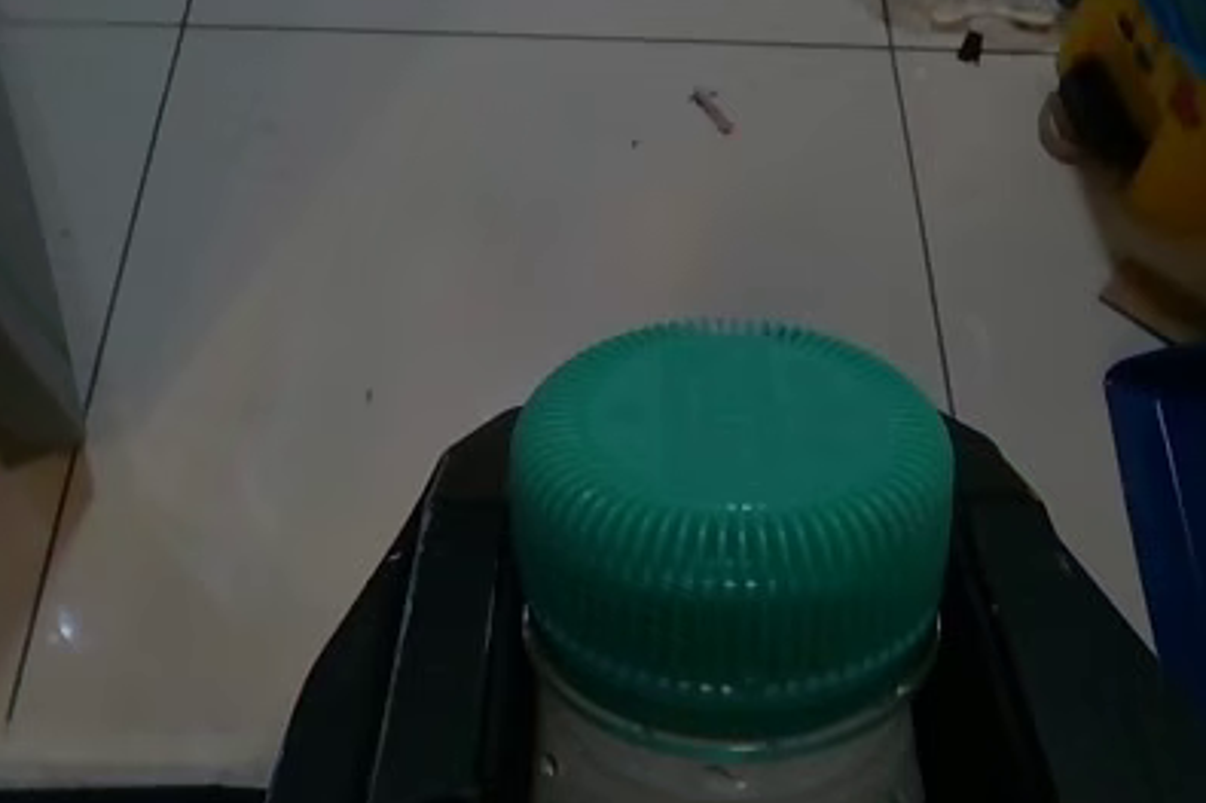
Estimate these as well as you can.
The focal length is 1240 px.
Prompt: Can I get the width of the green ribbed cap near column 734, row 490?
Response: 2.5 cm

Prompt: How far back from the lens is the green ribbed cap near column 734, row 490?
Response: 6.6 cm

